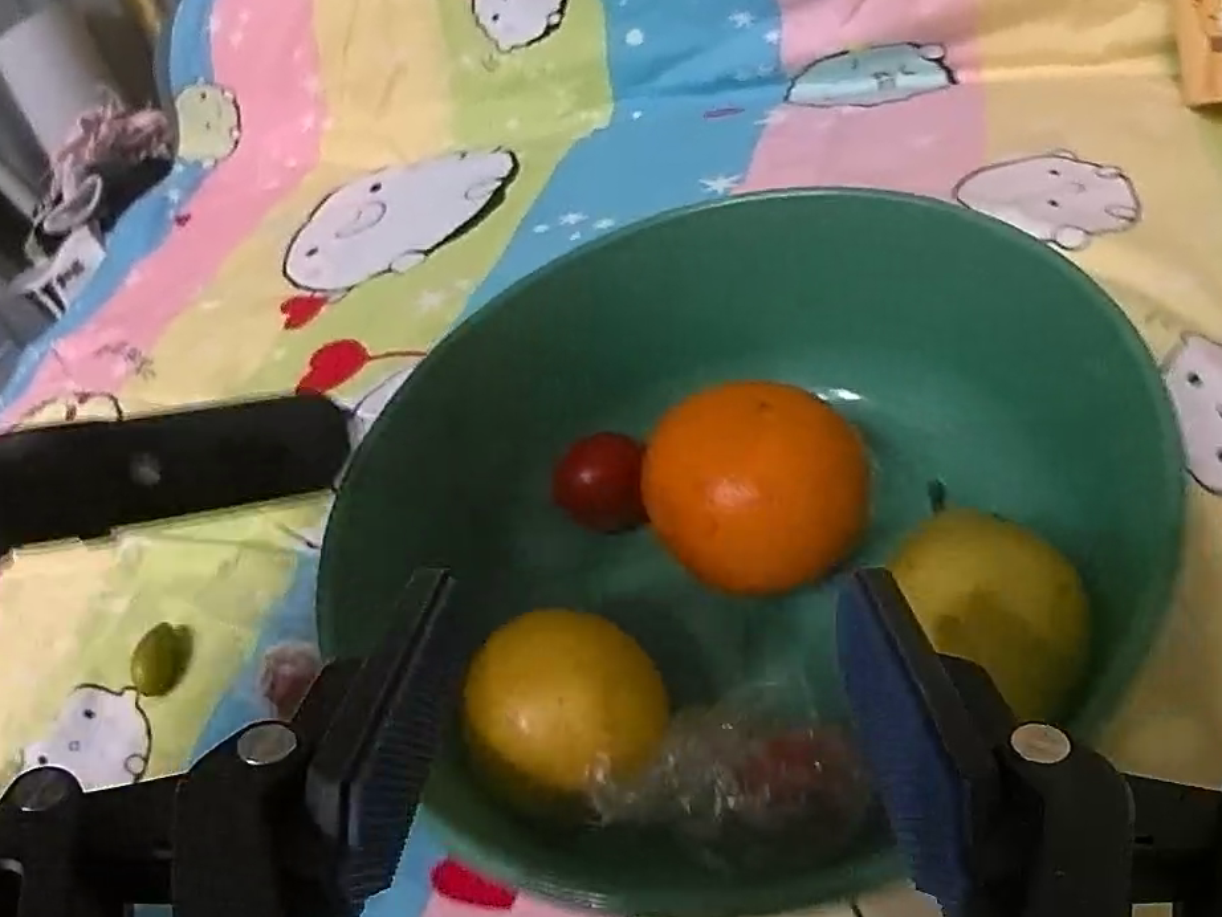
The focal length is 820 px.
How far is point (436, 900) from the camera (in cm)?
18.6
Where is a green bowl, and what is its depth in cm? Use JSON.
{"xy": [1125, 383], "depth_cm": 16.3}
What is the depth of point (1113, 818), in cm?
6.0
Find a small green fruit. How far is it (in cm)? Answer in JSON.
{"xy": [161, 657], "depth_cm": 26.7}
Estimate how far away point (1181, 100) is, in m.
0.354
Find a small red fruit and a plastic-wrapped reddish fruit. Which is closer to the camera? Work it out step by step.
Small red fruit: at (602, 483), depth ≈ 25.7 cm
Plastic-wrapped reddish fruit: at (768, 774), depth ≈ 16.7 cm
Compare the depths: 16.7 < 25.7
Answer: plastic-wrapped reddish fruit
